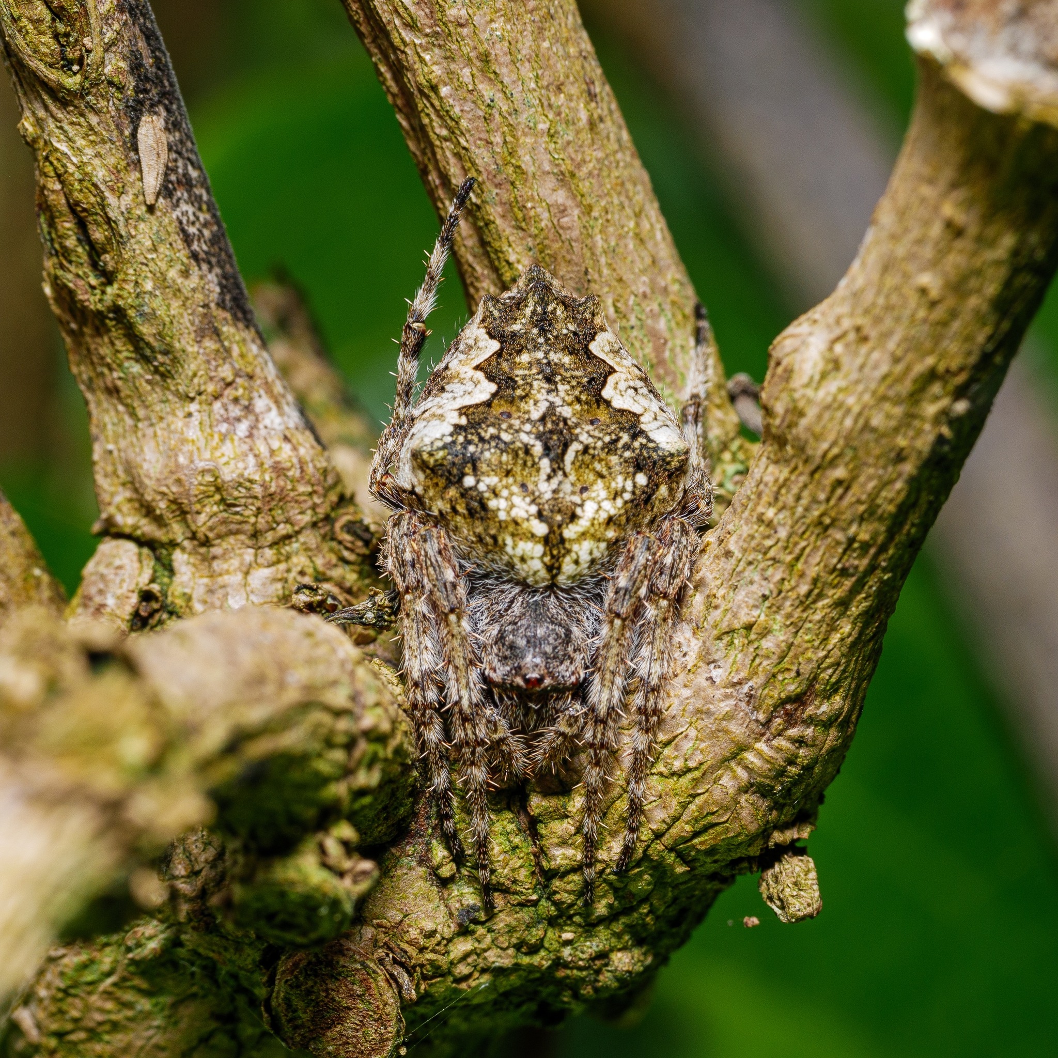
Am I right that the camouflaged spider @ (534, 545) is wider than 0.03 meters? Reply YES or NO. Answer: NO
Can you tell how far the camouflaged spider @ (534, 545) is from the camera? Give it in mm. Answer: 61 millimeters
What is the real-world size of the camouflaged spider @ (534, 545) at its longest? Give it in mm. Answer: 31 millimeters
